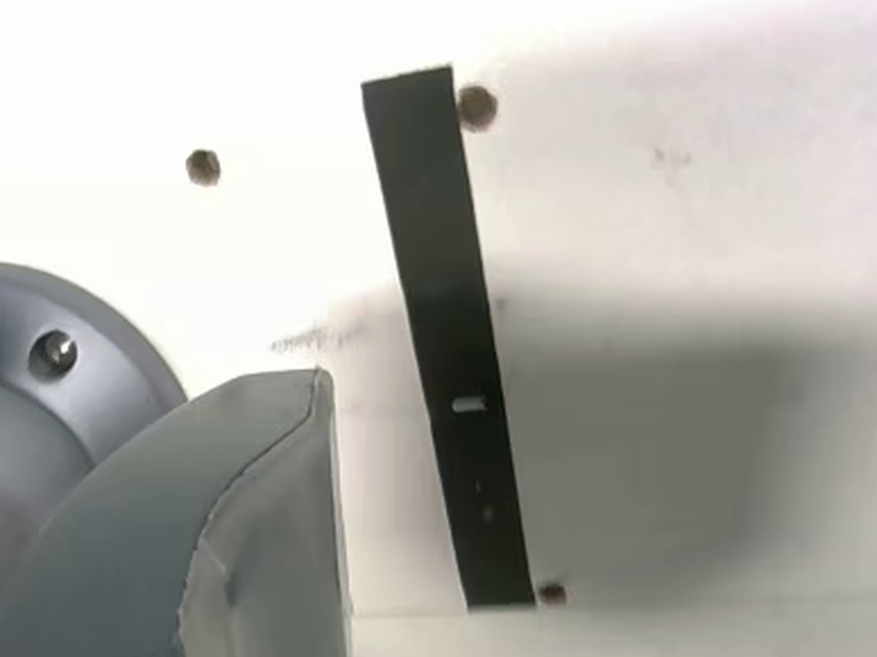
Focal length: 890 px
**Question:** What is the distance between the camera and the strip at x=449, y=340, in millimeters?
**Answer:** 220mm

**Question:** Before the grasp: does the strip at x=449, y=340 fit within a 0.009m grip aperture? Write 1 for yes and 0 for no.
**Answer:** 0

